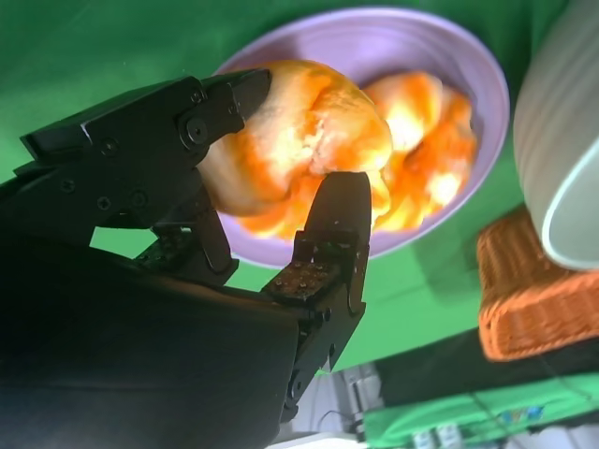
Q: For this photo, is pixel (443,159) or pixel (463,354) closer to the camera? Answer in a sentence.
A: Pixel (443,159) and pixel (463,354) differ in depth, and the closer of them is pixel (443,159).
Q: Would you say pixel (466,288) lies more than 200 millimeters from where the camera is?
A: Yes
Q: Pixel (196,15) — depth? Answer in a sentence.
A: From where the picture was taken, pixel (196,15) is about 155 millimeters away.
